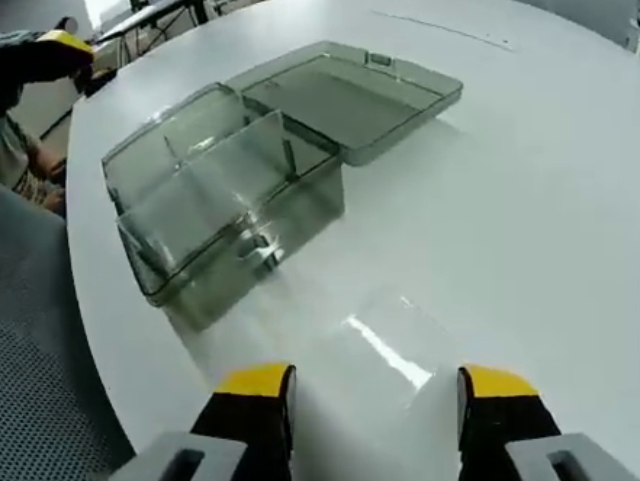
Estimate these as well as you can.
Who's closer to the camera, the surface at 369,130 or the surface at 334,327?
The surface at 334,327

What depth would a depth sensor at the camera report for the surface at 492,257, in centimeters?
14.9 centimetres

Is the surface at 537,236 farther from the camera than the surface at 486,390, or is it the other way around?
The surface at 537,236

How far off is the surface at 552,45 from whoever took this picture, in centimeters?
34.6 centimetres

